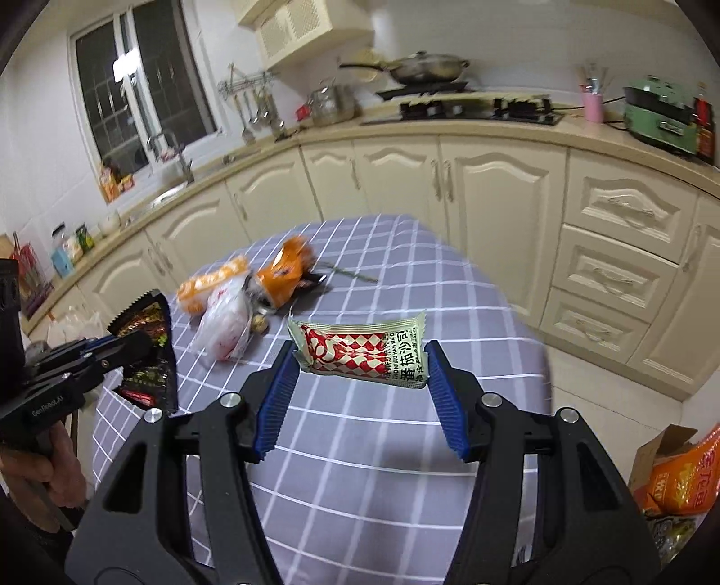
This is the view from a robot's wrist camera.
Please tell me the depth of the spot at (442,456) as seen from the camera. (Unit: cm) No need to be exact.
approximately 15 cm
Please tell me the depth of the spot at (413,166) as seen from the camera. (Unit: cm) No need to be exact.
approximately 91 cm
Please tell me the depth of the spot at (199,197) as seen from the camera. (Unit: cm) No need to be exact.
approximately 105 cm
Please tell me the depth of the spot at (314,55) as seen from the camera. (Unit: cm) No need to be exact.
approximately 142 cm
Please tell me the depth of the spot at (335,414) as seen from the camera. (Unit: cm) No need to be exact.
approximately 20 cm
